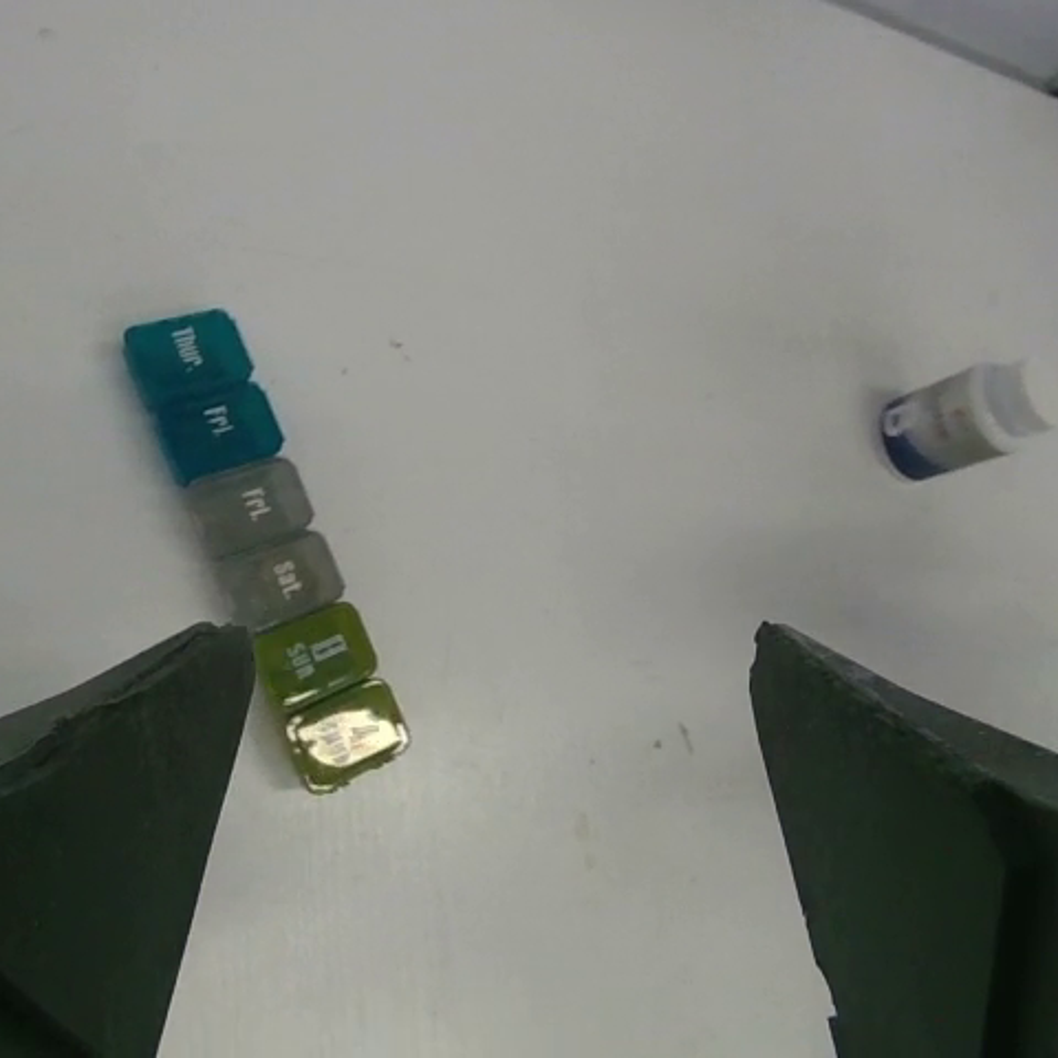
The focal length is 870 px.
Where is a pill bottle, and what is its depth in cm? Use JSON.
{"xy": [975, 417], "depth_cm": 44.5}
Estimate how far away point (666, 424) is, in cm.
42.9
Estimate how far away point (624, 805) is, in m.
0.370
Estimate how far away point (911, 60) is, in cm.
61.1
